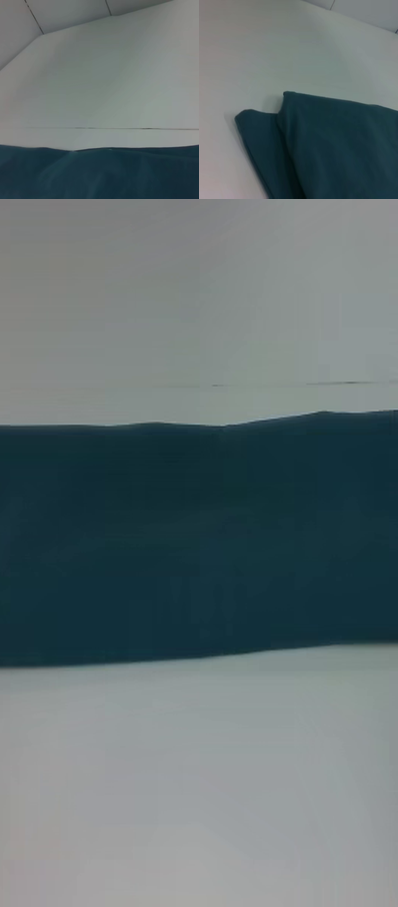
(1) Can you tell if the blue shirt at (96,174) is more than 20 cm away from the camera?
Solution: yes
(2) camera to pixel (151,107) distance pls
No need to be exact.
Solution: 45 cm
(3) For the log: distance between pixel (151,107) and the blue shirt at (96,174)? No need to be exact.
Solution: 15 cm
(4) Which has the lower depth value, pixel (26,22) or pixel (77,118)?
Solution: pixel (77,118)
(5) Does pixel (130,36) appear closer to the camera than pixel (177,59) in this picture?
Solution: no
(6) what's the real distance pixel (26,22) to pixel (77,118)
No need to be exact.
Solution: 76 cm
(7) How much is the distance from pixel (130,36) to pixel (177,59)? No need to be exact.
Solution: 23 cm
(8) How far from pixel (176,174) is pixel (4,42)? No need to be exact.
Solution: 91 cm
